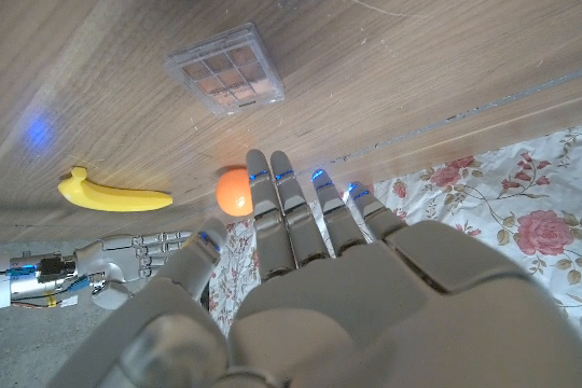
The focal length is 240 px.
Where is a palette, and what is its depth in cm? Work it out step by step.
Pixel: (227, 79)
Opposite edges: (190, 91), (268, 60)
Apparent size = √((268 - 190)² + (91 - 60)²) = 84 px
Physical size ≈ 7.1 cm
Depth = focal length × physical size / apparent size = 240 × 7.1 / 84 = 20.3 cm
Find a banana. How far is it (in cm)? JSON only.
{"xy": [114, 193], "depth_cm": 39.7}
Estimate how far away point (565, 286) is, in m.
0.436
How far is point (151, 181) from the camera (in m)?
0.404
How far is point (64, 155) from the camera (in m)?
0.286
